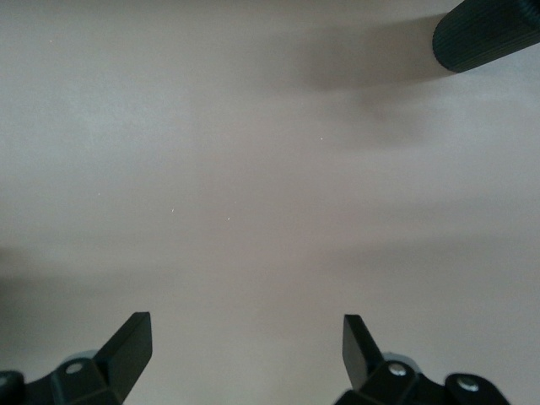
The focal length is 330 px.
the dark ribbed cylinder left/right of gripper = right
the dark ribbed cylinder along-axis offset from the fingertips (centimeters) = 25.2
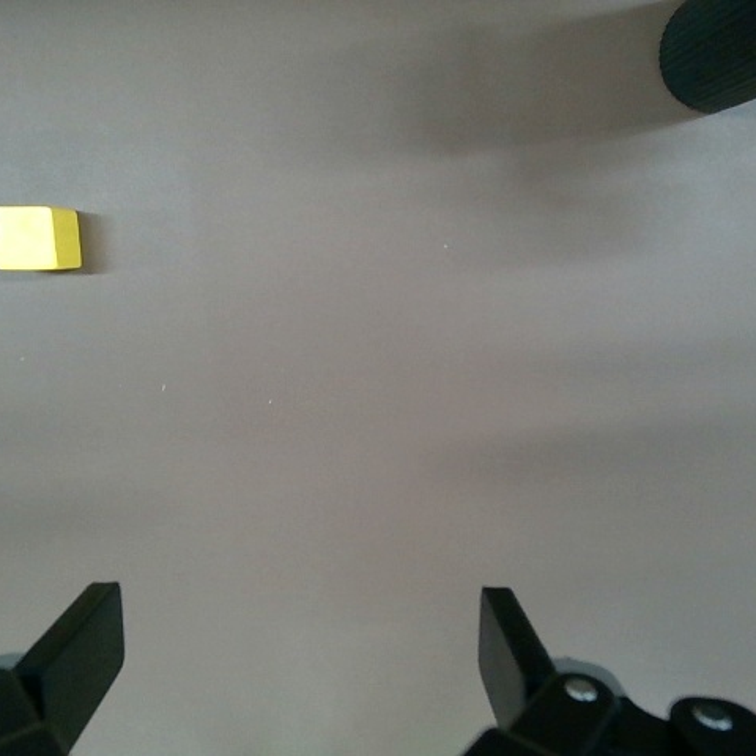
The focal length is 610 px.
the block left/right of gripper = left
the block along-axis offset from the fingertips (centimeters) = 33.6
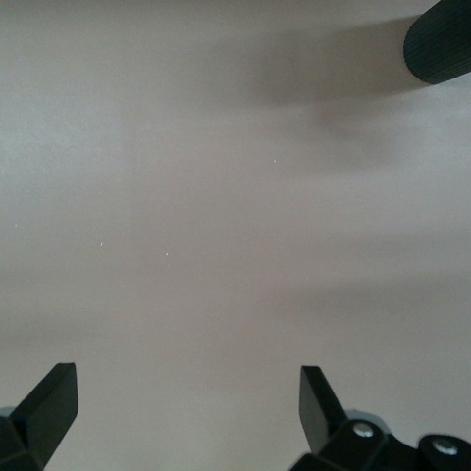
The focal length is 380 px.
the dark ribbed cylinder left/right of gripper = right
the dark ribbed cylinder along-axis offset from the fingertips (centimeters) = 25.2
